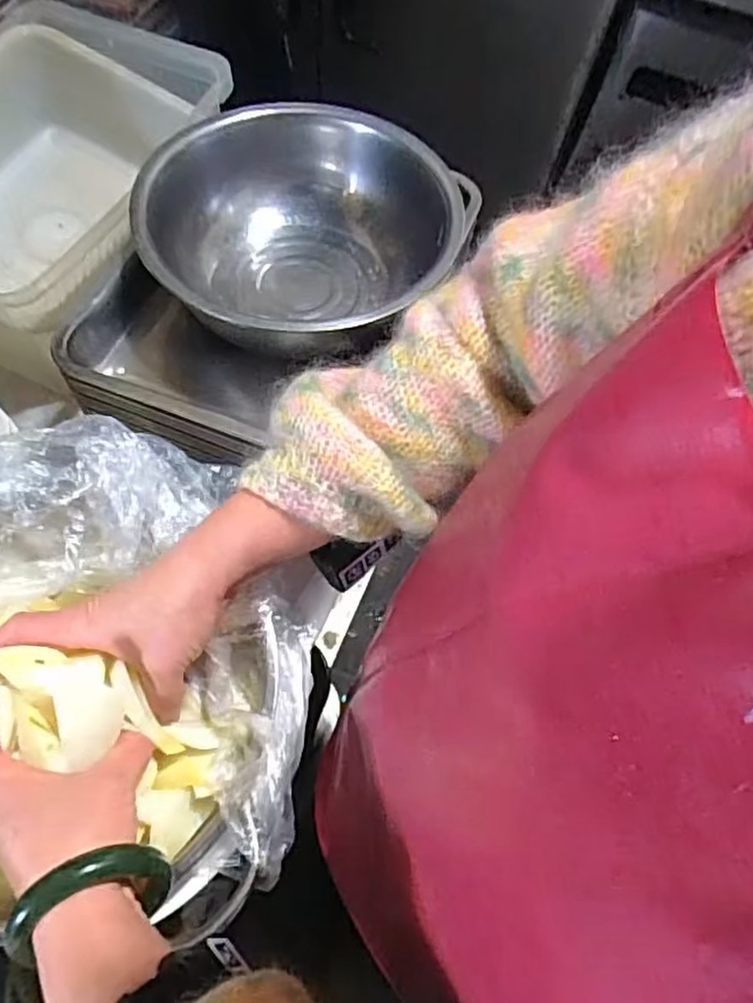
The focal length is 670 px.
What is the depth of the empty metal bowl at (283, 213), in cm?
63.5
